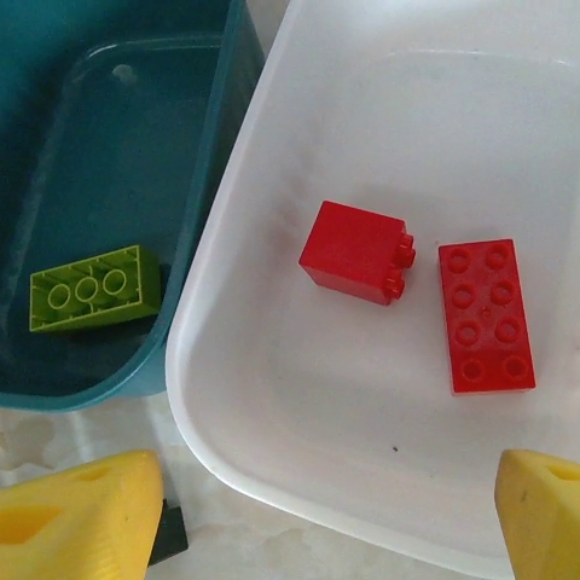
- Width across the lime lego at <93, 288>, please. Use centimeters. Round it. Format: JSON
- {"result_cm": 4}
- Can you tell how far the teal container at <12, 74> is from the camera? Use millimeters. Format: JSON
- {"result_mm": 277}
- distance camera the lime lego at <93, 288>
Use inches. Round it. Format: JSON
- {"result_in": 10}
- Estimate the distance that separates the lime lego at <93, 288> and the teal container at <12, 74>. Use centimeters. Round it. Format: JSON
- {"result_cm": 14}
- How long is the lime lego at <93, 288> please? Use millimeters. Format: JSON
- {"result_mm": 69}
